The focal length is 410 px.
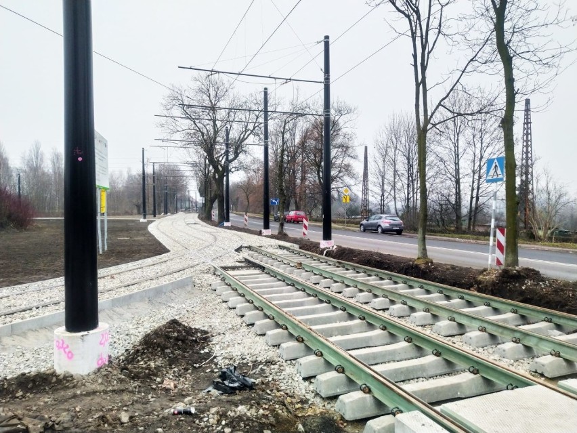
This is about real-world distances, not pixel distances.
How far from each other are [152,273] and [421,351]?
25.3ft

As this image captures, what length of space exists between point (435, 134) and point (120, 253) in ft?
94.9

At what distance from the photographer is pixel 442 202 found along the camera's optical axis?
35781 millimetres

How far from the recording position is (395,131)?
4222 centimetres

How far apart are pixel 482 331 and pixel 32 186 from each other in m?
87.9

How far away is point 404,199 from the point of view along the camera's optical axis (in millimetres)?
41031

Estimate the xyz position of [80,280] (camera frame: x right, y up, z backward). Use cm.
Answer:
(-203, -63, -404)

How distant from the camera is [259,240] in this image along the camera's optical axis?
19547mm

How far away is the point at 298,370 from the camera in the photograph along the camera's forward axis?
13.3 ft

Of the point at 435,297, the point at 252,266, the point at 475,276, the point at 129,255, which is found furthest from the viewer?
the point at 129,255

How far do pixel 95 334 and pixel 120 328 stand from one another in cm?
158

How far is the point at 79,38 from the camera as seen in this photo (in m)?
3.96

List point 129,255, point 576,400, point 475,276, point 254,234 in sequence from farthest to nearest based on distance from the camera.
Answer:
point 254,234
point 129,255
point 475,276
point 576,400

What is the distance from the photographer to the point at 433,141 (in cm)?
3631

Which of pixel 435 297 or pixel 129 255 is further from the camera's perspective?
pixel 129 255

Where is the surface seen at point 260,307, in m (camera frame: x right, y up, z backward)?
(-0.42, -1.38, -6.25)

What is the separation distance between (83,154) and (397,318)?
4.63 metres

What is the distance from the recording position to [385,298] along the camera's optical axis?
6.81 meters

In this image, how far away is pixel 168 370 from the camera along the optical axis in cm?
427

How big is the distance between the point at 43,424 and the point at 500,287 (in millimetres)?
7225

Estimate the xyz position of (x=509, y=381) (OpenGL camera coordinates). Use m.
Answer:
(1.85, -1.38, -3.47)

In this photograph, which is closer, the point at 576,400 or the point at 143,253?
the point at 576,400

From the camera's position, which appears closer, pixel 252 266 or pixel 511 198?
pixel 511 198
